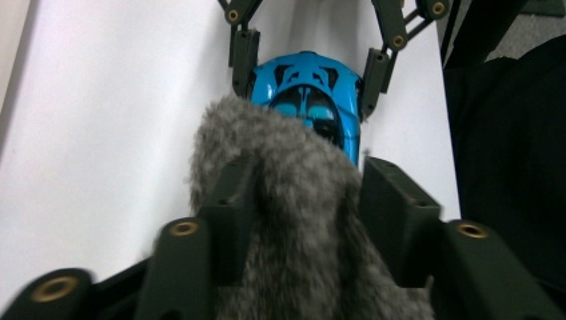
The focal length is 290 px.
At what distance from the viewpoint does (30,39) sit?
209 millimetres

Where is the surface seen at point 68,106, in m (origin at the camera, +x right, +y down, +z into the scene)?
(-0.143, -0.036, 0.191)

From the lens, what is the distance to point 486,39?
1.351 feet

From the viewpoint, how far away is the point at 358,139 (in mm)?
158

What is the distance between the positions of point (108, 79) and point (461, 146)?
0.967ft

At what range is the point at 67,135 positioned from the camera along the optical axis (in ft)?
0.60

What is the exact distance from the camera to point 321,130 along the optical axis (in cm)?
15.7

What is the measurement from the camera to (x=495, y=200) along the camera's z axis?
0.779ft

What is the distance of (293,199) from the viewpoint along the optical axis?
0.320ft

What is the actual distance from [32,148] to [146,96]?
0.08 m

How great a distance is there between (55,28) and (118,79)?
7.0 cm

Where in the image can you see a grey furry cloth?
(294,220)

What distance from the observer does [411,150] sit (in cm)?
17.9

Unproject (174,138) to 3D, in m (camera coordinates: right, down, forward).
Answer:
(-0.069, -0.014, 0.184)

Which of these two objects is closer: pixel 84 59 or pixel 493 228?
pixel 84 59

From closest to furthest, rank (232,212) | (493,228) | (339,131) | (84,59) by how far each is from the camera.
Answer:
(232,212) → (339,131) → (84,59) → (493,228)

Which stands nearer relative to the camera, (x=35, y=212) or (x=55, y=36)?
(x=35, y=212)

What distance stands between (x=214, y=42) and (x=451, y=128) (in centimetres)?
23.6
